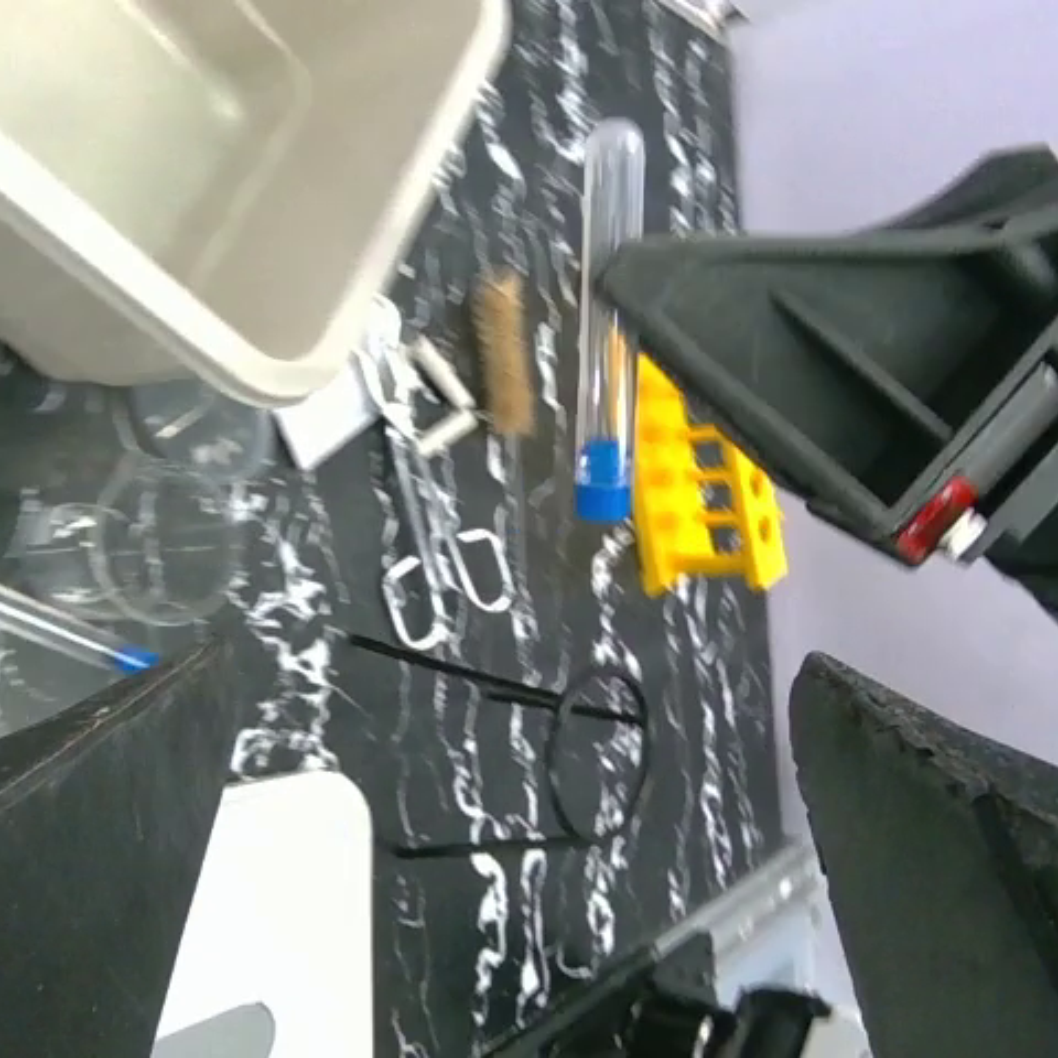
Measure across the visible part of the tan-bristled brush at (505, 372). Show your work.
True span ≈ 9.6 cm
Endpoints: (495, 271), (512, 438)
Apparent span = √((512 − 495)² + (438 − 271)²) = 168 px
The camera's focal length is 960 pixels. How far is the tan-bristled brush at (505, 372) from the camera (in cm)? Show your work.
Depth = focal length × true span ÷ apparent span = 960 × 9.6 ÷ 168 = 54.9 cm
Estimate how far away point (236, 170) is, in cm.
42.0
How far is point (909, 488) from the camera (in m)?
0.20
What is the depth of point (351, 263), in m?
0.32
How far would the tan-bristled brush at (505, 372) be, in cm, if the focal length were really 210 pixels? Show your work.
Depth = focal length × true span ÷ apparent span = 210 × 9.6 ÷ 168 = 12.0 cm
